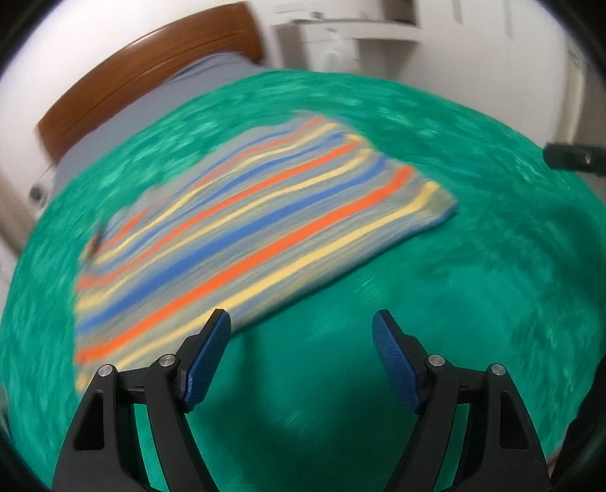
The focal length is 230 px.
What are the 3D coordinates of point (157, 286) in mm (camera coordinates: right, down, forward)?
(-121, 30, 169)

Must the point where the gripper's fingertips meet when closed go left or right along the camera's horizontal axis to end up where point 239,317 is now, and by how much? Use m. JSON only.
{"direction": "left", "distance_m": 0.039}

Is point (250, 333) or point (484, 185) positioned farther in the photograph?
point (484, 185)

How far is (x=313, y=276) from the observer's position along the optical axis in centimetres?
15.4

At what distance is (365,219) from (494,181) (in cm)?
17.3

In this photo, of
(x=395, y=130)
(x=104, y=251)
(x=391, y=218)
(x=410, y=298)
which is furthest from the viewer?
(x=395, y=130)

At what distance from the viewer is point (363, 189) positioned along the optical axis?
0.193 meters

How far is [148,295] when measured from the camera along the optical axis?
6.48 inches

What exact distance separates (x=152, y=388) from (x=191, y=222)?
18.6 cm

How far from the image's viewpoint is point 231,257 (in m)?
0.174

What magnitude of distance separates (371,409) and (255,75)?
103.0 cm

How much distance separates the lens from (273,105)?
0.399m

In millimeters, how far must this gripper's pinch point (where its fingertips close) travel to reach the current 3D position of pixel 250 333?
38

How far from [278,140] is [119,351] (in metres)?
0.297

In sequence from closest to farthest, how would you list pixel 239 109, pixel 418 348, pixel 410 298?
1. pixel 418 348
2. pixel 410 298
3. pixel 239 109

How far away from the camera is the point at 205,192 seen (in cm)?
24.2

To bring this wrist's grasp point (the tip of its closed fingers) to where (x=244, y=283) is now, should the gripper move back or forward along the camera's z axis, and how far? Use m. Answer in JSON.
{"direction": "forward", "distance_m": 0.029}

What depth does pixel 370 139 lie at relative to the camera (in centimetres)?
25.8

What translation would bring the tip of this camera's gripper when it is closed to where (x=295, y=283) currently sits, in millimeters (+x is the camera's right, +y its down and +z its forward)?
(-3, -13, 22)

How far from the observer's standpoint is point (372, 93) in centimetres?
34.9

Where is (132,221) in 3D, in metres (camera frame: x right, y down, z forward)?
(-0.223, -0.039, 0.250)

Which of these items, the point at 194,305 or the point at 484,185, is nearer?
the point at 194,305

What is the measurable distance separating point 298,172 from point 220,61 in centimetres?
142.3

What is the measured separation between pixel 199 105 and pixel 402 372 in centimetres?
84.2

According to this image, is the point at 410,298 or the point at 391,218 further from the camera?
the point at 391,218

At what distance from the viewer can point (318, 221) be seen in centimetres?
18.2

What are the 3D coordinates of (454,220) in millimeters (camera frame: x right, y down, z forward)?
(126, -25, 161)
